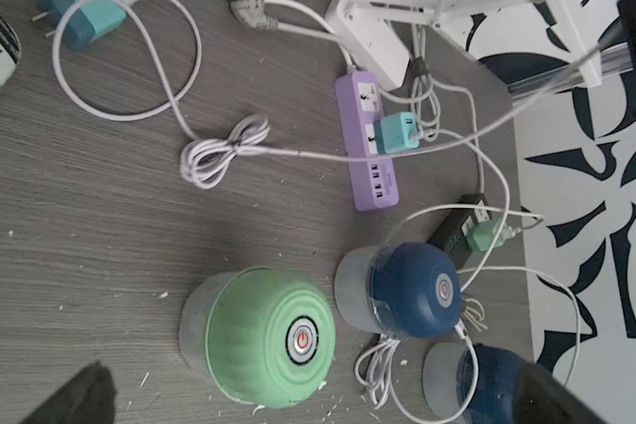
### To aim the TCP right at the teal adapter @ [101, 15], is that up or down in the image?
Up.

### how far is the mint green grinder @ [257, 336] in front of gripper along the direction its pointing
(Unit: cm)
12.1 cm.

### Distance of the purple power strip @ [359, 105] from the gripper fingertips (cm)?
42.0 cm.

